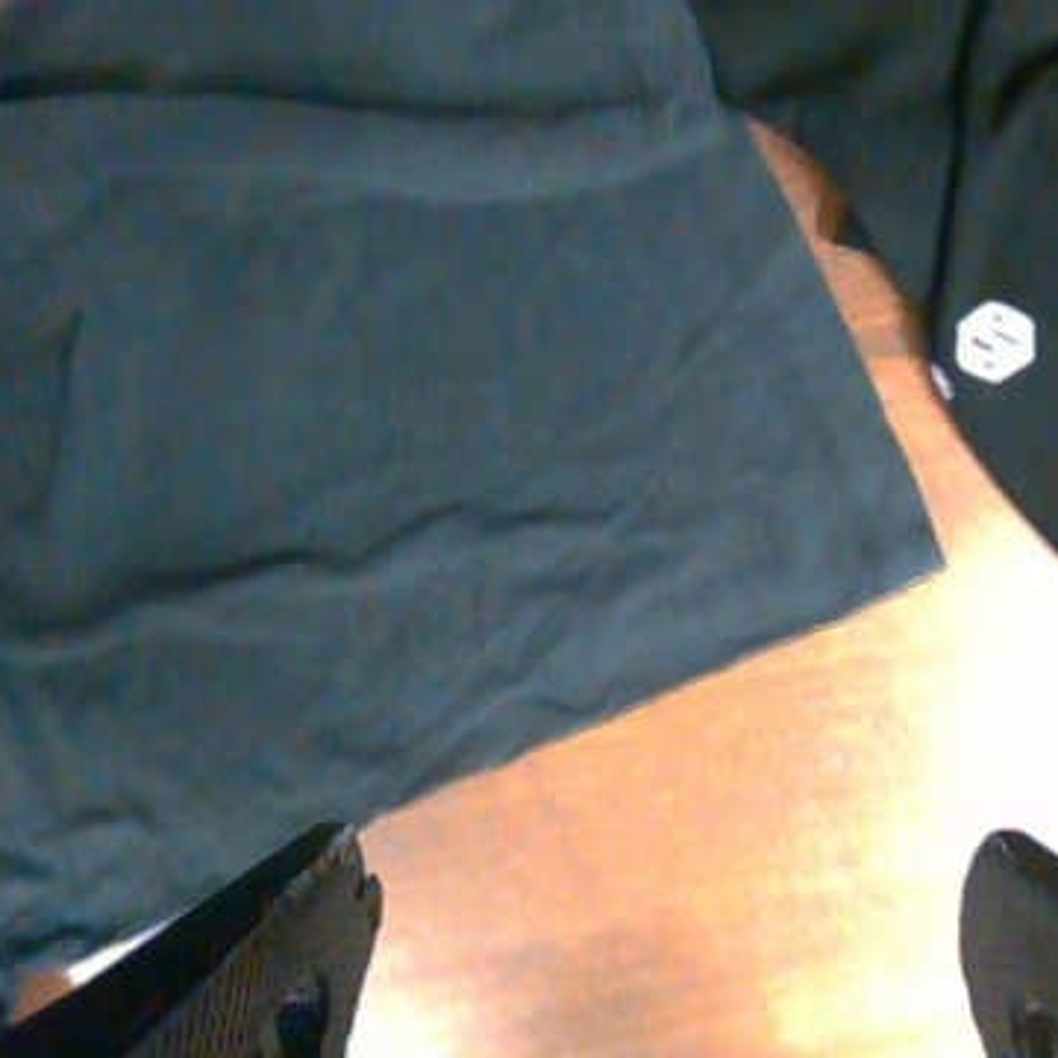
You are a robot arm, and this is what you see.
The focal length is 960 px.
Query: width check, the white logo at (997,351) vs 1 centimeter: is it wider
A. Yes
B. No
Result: A. Yes
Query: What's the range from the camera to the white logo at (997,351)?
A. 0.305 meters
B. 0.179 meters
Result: A. 0.305 meters
